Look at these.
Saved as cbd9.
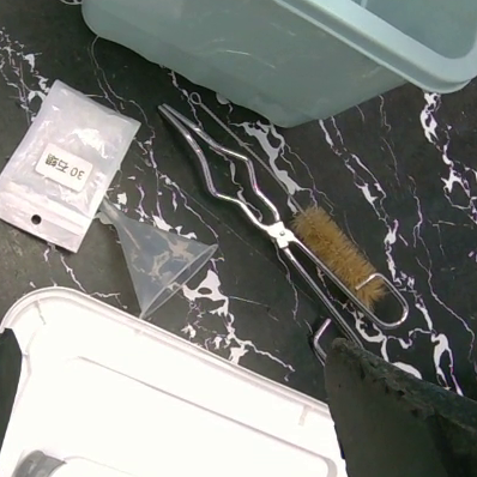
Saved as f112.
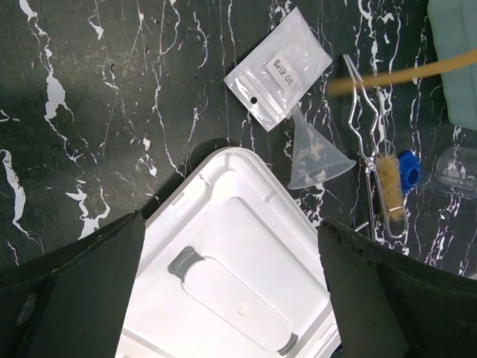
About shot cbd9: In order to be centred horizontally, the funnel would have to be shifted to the right.
